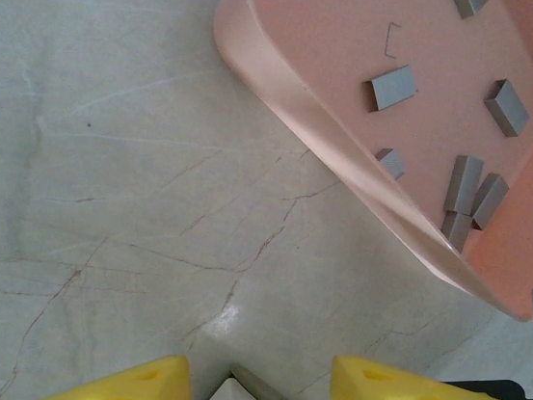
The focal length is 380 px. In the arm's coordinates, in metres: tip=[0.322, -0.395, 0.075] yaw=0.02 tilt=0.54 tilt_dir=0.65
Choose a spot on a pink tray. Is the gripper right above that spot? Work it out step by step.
Pink tray: at (305, 52)
Going straight down, the gripper lands at: (198, 308)
Error right in the picture ≈ 0.041 m
Error up in the picture ≈ 0.093 m
Picture right, in the arm's axes = (cos(yaw), sin(yaw)) = (cos(0.02), sin(0.02)) = (1.000, 0.020)
Picture up, in the arm's axes = (-sin(yaw), cos(yaw)) = (-0.020, 1.000)
Move = error right × picture right + error up × picture up = 0.041 × (1.000, 0.020) + 0.093 × (-0.020, 1.000) = (0.039, 0.094) m
Target = tip + move = (0.322, -0.395) + (0.039, 0.094) = (0.361, -0.301) m
Distance to move = √(0.039² + 0.094²) = 0.102 m
Lined up (within 0.02 m)? 0.102 ≥ 0.02, so no
